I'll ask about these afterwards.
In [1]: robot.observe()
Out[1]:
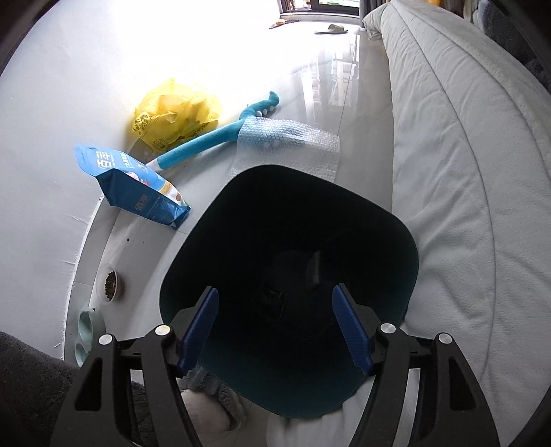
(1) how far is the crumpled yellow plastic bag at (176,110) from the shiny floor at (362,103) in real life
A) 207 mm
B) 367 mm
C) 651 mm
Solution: C
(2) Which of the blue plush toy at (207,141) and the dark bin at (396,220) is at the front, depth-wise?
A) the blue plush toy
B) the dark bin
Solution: B
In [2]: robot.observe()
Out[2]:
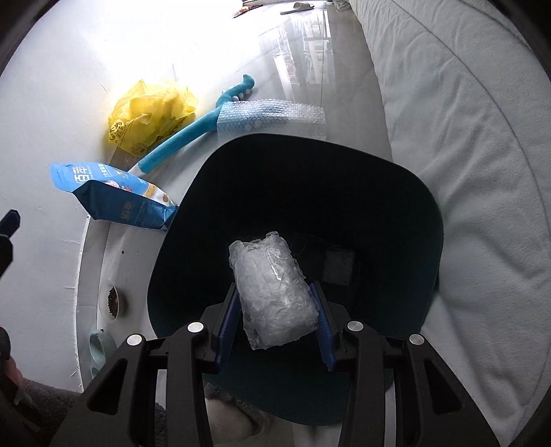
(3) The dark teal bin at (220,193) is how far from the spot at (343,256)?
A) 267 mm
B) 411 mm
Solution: A
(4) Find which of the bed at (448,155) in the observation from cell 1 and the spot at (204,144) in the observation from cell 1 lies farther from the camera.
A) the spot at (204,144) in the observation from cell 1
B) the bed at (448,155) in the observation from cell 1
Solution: A
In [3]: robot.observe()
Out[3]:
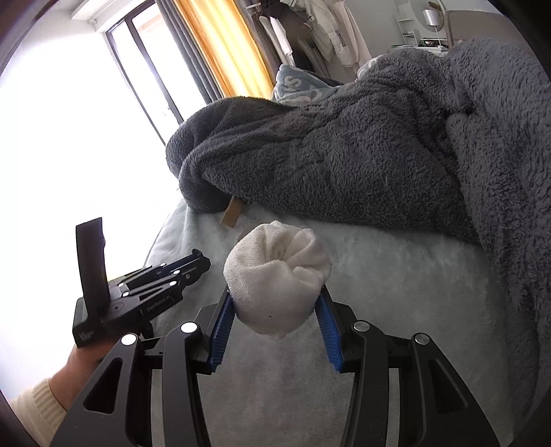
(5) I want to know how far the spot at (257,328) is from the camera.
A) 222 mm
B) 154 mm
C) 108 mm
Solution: C
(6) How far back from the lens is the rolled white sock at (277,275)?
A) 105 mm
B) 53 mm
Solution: A
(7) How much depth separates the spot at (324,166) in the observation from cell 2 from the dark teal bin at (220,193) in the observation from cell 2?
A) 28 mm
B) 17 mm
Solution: A
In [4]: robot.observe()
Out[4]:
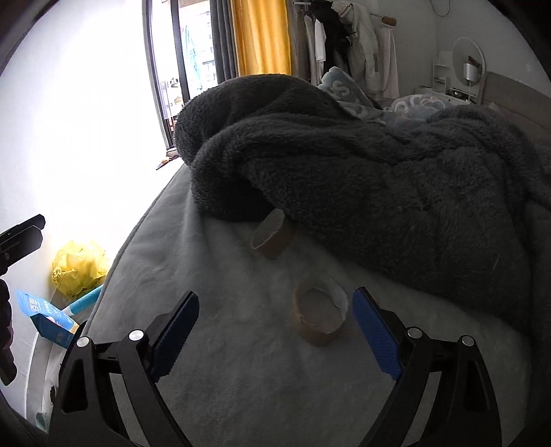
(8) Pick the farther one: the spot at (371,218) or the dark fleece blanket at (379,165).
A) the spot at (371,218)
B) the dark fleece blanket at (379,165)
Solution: B
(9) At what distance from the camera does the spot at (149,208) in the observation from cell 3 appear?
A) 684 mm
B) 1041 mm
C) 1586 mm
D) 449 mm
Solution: C
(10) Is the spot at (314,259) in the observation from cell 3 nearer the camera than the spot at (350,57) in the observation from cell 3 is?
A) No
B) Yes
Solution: B
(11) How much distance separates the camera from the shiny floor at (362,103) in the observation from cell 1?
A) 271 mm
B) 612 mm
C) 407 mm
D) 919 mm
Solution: B
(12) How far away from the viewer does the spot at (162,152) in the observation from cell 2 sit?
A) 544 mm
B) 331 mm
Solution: A
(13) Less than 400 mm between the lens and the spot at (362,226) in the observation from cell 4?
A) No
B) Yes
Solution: B
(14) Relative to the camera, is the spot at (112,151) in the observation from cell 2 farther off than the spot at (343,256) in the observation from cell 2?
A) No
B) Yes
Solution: B
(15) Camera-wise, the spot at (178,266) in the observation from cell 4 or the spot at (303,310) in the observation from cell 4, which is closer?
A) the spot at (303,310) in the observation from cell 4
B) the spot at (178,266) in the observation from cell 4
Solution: A
